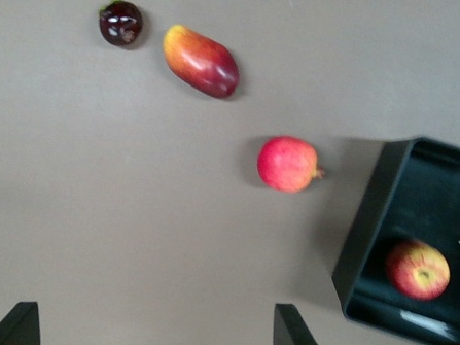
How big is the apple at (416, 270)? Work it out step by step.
Real size ≈ 7.2 cm
Endpoints: (405, 295), (429, 246)
Size in the image = √((429 - 405)² + (295 - 246)²) = 55 px
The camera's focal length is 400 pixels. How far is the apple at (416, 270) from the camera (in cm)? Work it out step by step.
Distance = focal length · real size / size in the image = 400 · 7.2 / 55 = 52.4 cm
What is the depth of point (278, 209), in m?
0.59
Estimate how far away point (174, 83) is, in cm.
58.4
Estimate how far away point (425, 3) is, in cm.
52.7
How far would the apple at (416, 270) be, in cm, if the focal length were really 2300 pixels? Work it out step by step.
Distance = focal length · real size / size in the image = 2300 · 7.2 / 55 = 301.1 cm
